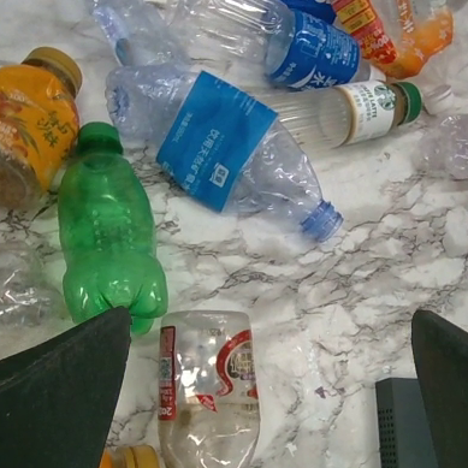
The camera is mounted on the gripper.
Input: After rotating the frame by 180°, which direction from the green bottle at pixel [104, 209], left or right, would you look to find the orange-banded bottle at pixel [7, 143]? Format: JSON
Output: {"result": "right"}
Input: If this photo were flipped horizontally, which side would the orange-banded bottle at pixel [7, 143] be on, right or left? Format: JSON
Output: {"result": "right"}
